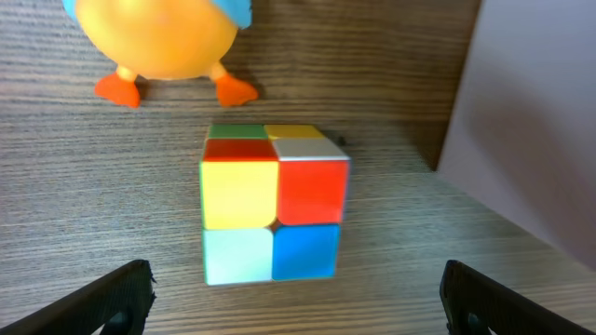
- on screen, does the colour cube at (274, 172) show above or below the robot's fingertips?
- Above.
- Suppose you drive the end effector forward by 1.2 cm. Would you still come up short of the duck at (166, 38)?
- Yes.
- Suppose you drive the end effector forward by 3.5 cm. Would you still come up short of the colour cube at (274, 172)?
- No.
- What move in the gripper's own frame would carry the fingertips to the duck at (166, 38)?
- Left by 3.7 cm / up by 6.8 cm / forward by 2.3 cm.
